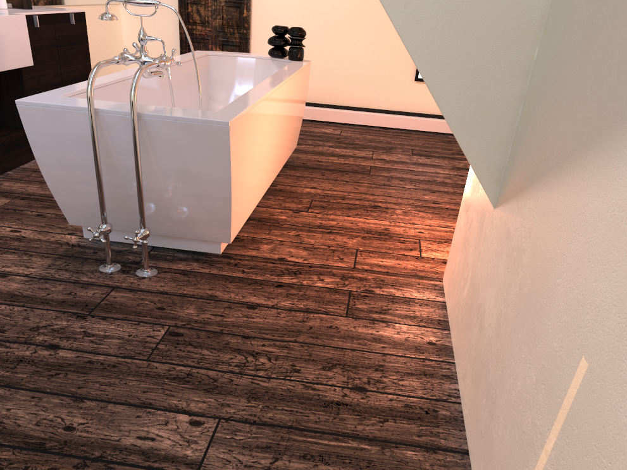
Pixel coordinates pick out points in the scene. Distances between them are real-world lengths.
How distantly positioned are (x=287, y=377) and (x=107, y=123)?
1.14 meters

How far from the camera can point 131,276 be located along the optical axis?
2.27 metres

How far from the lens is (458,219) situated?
7.43 ft

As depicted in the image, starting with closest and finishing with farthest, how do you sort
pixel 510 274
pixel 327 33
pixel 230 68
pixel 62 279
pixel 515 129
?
pixel 510 274, pixel 515 129, pixel 62 279, pixel 230 68, pixel 327 33

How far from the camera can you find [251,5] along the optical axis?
5.11 m

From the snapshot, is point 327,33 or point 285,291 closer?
point 285,291

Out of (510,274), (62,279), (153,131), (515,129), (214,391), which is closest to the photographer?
(510,274)

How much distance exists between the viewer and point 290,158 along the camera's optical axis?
13.3 feet

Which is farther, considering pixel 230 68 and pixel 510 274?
pixel 230 68

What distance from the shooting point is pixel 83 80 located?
13.2 ft

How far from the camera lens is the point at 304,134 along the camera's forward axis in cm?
476

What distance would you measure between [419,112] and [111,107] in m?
3.71

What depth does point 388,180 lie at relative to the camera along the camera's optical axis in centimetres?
372

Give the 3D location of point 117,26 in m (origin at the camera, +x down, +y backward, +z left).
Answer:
(-1.91, -5.25, 1.81)

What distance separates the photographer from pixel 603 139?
934mm

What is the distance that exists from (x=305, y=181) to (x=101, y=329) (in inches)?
75.1

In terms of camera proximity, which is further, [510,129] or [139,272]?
[139,272]

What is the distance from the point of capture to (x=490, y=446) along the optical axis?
1.32 m

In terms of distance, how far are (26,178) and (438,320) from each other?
8.22 feet

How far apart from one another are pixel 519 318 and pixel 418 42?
753 millimetres

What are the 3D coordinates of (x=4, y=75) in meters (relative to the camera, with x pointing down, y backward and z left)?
(-0.94, -3.37, 1.83)

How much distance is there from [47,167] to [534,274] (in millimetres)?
1889

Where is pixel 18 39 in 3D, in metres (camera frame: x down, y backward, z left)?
(-1.08, -3.17, 1.64)
